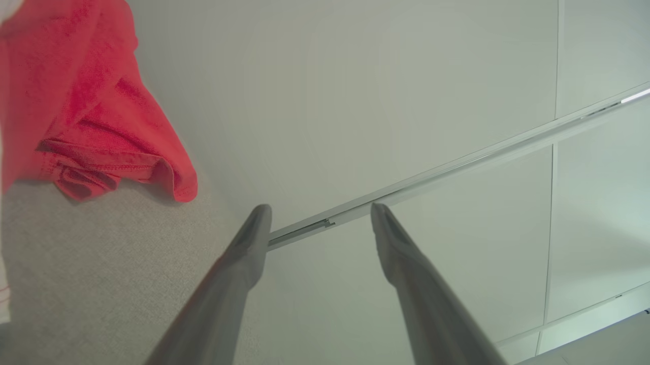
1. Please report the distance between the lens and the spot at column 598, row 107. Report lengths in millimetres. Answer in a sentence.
Seen from the camera, the spot at column 598, row 107 lies at a depth of 641 millimetres.
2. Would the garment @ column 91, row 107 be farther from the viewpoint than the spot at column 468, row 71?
no
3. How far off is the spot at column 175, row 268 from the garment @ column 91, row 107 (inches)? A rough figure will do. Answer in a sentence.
Going straight from the garment @ column 91, row 107 to the spot at column 175, row 268 covers 6 inches.
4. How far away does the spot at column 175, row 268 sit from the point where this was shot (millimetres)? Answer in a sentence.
In this image, the depth of the spot at column 175, row 268 is roughly 244 millimetres.
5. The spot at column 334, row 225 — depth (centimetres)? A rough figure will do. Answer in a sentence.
The spot at column 334, row 225 is at a depth of 78 centimetres.
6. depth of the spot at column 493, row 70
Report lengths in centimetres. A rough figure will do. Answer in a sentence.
From where the picture was taken, the spot at column 493, row 70 is about 64 centimetres away.
